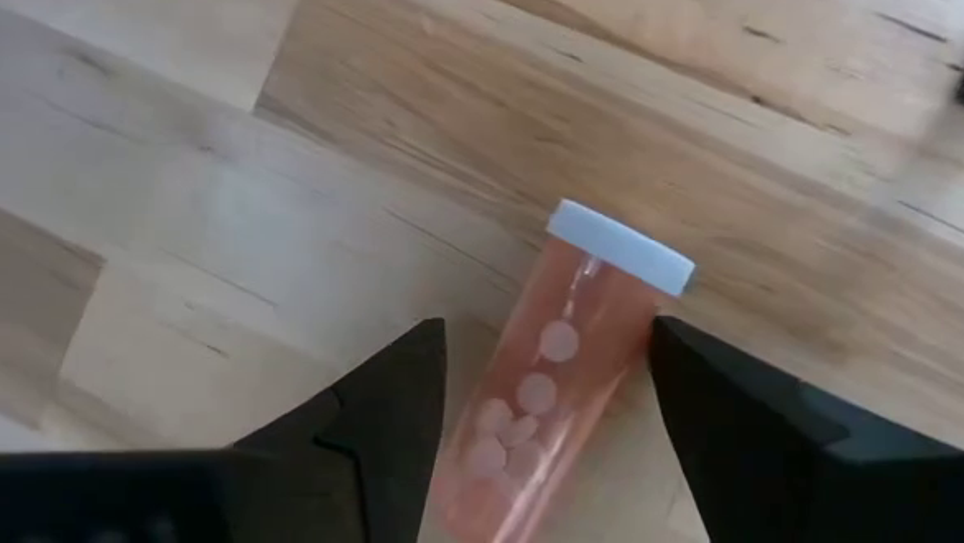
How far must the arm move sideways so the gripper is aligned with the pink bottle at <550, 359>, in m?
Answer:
0.002 m left
